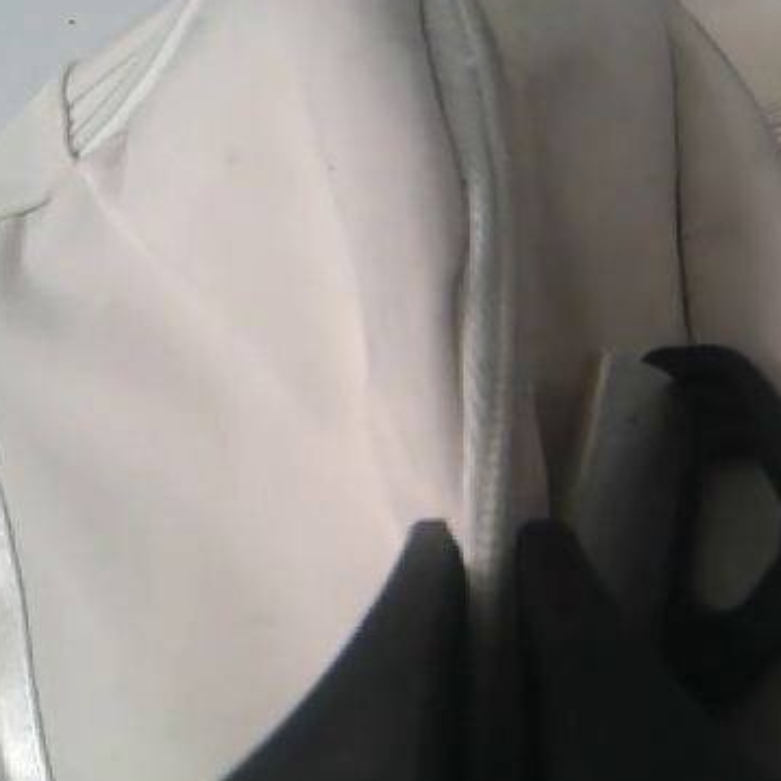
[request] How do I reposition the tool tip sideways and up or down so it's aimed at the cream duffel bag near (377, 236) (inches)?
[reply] Left: 0.5 inches and up: 1.3 inches
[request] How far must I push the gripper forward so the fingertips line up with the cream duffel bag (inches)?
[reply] 1.2 inches
